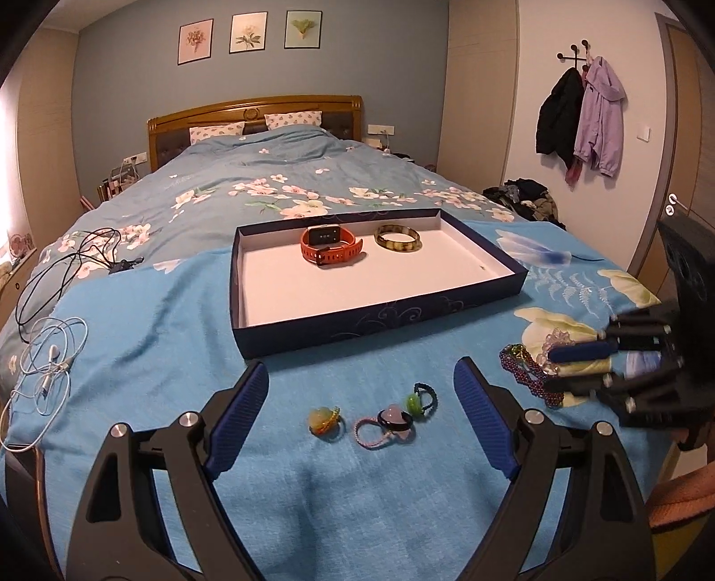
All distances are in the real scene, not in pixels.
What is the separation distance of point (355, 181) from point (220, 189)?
53.0 cm

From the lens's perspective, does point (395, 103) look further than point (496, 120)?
Yes

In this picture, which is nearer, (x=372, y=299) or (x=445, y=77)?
(x=372, y=299)

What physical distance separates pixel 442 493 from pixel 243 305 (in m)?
0.22

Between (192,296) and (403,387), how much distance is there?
0.718 ft

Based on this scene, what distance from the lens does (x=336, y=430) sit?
0.15 meters

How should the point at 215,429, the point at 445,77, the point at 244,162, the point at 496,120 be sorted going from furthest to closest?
the point at 445,77 > the point at 496,120 > the point at 244,162 > the point at 215,429

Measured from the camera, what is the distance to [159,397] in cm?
15.0

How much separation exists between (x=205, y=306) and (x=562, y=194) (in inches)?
75.59

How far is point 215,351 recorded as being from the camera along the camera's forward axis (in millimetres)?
195

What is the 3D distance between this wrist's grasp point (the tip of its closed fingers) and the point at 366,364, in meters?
0.07

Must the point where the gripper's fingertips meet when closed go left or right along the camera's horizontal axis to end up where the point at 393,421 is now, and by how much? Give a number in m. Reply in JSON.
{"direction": "right", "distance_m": 0.020}

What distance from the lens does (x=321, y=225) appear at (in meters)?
0.35

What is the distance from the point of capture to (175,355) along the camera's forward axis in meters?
0.18

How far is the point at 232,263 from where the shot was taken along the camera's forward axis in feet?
0.81

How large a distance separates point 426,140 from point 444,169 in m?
0.34

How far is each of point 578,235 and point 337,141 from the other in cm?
173.8

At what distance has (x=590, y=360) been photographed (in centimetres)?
15.2

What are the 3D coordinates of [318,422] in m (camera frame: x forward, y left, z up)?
(0.149, 0.025, -0.080)

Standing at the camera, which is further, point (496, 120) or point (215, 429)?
point (496, 120)

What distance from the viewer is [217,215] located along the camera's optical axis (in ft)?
1.73

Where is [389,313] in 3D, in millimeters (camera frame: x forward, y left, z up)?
(218, -23, -20)

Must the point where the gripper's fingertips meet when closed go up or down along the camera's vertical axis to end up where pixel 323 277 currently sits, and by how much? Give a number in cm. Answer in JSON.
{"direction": "up", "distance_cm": 4.6}

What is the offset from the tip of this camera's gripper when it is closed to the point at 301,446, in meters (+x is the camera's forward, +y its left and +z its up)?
(0.011, 0.035, -0.059)

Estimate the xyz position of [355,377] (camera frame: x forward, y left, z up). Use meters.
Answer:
(0.188, 0.004, -0.063)

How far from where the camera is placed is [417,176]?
3.705ft

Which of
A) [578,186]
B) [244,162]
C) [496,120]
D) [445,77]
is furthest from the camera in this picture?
[445,77]
